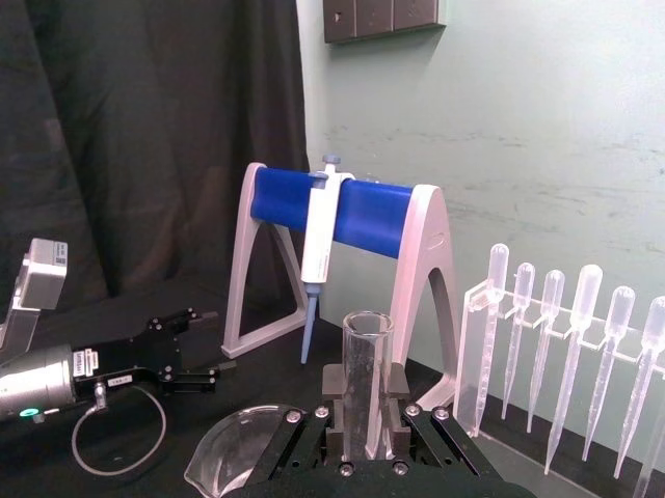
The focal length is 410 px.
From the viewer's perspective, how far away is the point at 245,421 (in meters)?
0.326

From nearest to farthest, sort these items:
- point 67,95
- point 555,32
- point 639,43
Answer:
point 639,43, point 555,32, point 67,95

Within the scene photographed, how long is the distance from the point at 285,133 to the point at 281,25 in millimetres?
219

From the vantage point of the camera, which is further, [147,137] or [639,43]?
[147,137]

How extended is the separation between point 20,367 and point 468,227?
715 mm

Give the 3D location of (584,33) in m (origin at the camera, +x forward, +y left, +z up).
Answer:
(0.588, -0.366, 0.314)

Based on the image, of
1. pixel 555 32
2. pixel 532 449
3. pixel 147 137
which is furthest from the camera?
pixel 147 137

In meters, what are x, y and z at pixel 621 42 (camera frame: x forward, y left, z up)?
(0.562, -0.402, 0.289)

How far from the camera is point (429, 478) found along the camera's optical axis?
0.096m

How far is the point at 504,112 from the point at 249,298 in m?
0.570

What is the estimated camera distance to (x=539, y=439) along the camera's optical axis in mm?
439

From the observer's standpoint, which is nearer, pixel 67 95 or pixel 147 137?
pixel 67 95

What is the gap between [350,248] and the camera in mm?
1038

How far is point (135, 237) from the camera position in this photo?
82.0cm

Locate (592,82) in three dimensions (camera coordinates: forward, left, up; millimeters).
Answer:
(597, -384, 247)

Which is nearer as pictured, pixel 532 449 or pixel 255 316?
pixel 532 449

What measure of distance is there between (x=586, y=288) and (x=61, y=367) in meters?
0.448

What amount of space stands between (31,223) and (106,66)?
29.7 centimetres

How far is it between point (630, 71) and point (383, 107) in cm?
42.0

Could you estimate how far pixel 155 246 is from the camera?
33.44 inches

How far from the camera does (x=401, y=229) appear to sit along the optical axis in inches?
15.47

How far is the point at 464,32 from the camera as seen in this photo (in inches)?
27.46

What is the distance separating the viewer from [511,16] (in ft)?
2.113
